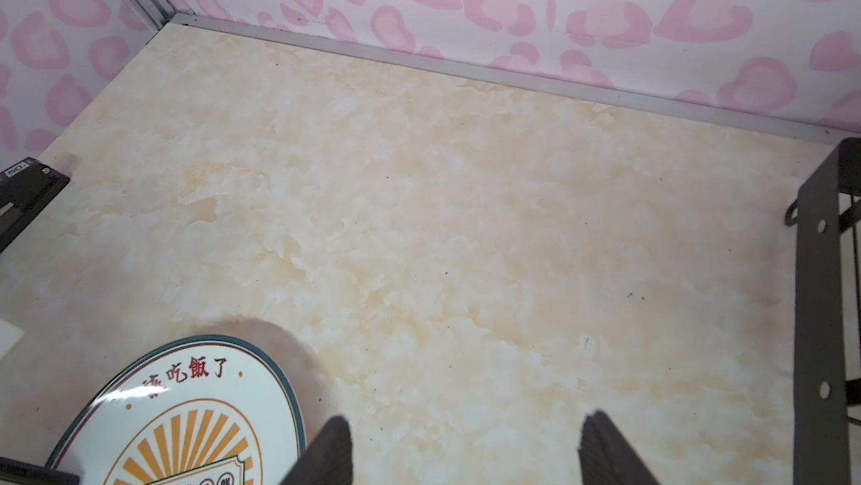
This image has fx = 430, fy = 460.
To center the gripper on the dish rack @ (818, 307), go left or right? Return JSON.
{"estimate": "right"}
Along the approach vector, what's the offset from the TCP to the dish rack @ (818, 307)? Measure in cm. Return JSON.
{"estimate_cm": 12.9}
